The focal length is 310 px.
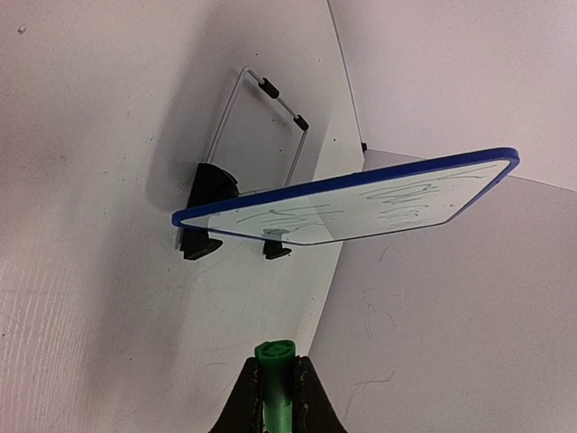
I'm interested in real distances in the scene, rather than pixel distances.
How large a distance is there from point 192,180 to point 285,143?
16.7 cm

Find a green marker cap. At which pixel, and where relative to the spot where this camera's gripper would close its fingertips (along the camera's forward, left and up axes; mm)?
(274, 388), offset (-10, 2, -3)

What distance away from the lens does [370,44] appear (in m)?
0.534

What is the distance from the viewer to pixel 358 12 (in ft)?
1.538

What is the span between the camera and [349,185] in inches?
5.73

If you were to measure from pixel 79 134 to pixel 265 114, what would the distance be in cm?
20.8

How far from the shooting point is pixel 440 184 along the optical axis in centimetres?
15.7

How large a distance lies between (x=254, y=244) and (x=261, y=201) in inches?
7.57

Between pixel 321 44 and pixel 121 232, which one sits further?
pixel 321 44

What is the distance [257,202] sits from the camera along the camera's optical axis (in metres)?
0.162

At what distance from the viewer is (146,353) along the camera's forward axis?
212mm

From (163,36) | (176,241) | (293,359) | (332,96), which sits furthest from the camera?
(332,96)

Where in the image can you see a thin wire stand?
(261, 117)

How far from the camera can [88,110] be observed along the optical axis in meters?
0.140

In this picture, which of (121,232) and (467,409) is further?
(467,409)

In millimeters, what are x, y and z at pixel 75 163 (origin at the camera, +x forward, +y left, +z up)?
(140, 111, 26)

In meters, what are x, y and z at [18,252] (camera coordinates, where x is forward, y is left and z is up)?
(0.115, 0.132, -0.021)

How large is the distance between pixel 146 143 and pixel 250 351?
32.0 centimetres

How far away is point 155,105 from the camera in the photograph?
0.601 feet
